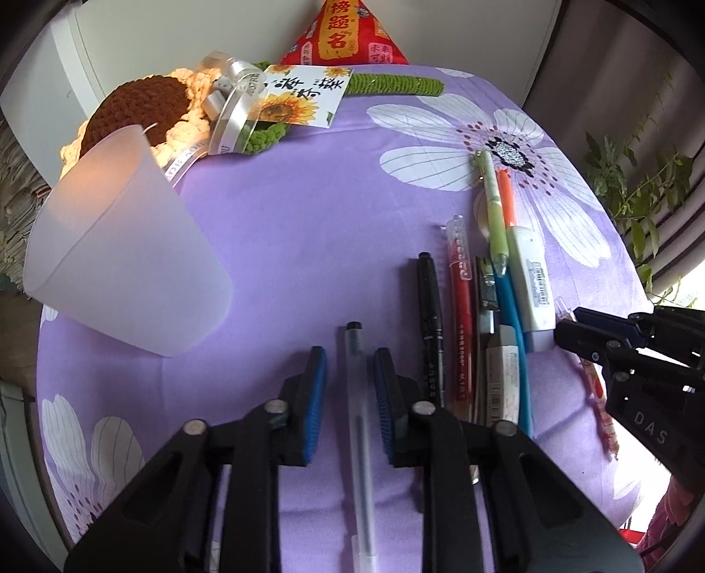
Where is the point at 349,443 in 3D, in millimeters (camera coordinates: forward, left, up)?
(111, 2, -72)

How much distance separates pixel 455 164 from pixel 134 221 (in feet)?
0.701

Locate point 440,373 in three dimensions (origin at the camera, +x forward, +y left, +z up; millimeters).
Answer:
(119, -41, -41)

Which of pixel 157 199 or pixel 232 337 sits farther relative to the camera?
pixel 232 337

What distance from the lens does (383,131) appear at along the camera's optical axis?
0.203 meters

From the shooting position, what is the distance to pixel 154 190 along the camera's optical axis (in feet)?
0.214

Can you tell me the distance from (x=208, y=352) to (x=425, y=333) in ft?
0.373

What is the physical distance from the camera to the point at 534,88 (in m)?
0.508

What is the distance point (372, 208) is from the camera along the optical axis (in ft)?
0.548

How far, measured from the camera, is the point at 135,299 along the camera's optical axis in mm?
76

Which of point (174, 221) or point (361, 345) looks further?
point (361, 345)

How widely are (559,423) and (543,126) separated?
0.856m

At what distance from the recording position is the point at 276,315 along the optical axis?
0.447 feet

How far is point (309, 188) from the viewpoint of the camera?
17.3 centimetres

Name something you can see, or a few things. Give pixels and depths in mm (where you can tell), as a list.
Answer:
- clear gel pen [358, 410]
- frosted plastic cup [118, 246]
- sunflower card [299, 94]: 185 mm
- red pouch [344, 32]
- crocheted sunflower [136, 110]

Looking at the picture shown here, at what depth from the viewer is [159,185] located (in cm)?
6.8

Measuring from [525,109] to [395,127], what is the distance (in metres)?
0.759

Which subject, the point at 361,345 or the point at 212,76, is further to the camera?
the point at 212,76
